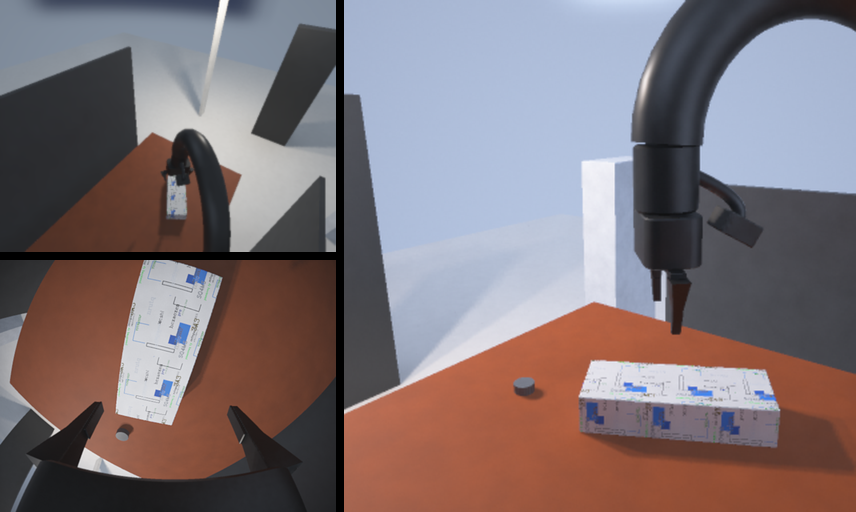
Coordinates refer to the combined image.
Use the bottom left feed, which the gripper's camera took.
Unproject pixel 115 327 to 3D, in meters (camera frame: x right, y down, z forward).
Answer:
(-0.074, -0.083, 0.196)

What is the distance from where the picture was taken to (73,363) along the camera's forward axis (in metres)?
0.22

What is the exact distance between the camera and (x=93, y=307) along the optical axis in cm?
17.9

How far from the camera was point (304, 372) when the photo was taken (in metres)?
0.23

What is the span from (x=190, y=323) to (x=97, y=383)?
17.8 cm

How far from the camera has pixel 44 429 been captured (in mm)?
1465

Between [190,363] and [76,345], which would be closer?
[190,363]

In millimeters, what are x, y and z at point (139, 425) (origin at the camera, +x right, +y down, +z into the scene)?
(-54, 75, 283)

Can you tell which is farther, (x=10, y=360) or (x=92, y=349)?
(x=10, y=360)

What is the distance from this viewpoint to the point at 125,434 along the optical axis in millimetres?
280

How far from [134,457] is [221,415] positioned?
22.8cm

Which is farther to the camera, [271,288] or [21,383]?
[21,383]

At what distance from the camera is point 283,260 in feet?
0.44

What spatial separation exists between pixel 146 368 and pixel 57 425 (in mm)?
290

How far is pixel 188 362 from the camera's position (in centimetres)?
17.7

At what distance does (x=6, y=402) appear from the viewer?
141.0cm

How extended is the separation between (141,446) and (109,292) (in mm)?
301
